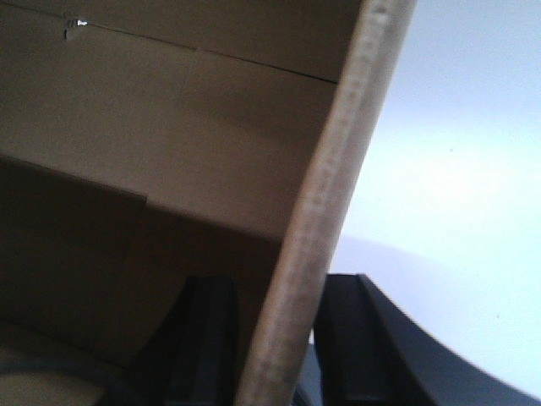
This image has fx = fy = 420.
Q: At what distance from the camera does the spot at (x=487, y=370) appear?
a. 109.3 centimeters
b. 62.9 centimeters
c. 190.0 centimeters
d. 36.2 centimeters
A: d
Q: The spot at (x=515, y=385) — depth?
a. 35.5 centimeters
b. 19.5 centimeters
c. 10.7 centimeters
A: a
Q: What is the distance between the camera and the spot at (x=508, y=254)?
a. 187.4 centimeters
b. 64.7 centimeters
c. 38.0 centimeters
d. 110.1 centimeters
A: c
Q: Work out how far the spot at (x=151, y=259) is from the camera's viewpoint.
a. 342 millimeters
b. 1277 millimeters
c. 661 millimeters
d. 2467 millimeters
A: a
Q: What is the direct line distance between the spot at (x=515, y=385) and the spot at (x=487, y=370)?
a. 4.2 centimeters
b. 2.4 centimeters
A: b
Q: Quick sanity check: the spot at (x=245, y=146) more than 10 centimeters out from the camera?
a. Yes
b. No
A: a
